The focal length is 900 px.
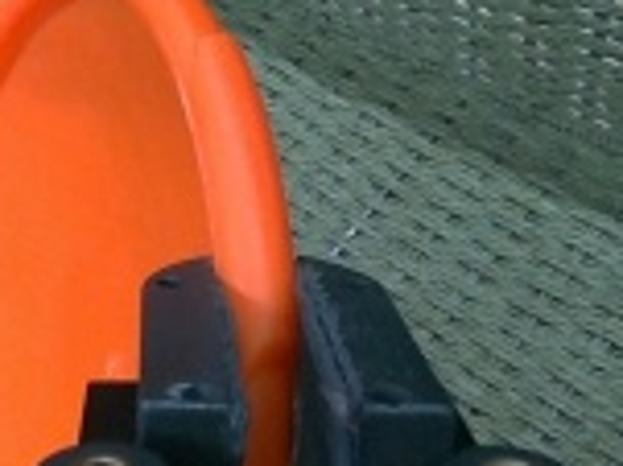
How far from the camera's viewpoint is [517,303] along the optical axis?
13.81 inches

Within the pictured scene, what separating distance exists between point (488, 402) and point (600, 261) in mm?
68

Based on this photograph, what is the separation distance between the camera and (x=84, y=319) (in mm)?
194

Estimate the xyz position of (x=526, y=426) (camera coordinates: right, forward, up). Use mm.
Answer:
(74, 330, -69)

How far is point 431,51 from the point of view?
39.6 centimetres

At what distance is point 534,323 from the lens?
0.35m

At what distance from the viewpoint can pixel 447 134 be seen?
389mm

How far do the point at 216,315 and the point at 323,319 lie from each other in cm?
1.1

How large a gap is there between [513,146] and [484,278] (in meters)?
0.06

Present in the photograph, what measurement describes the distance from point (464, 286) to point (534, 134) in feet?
0.24

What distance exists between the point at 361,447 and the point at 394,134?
326mm

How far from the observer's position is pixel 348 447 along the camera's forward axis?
76mm

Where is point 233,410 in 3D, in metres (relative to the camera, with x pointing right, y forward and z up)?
(-0.007, 0.076, -0.015)

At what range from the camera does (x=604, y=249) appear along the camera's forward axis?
1.163 ft

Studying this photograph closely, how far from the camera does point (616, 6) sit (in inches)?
12.26

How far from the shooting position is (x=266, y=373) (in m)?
0.09

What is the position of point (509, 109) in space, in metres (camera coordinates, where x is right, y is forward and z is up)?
(0.079, 0.390, 0.051)

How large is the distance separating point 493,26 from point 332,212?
95mm
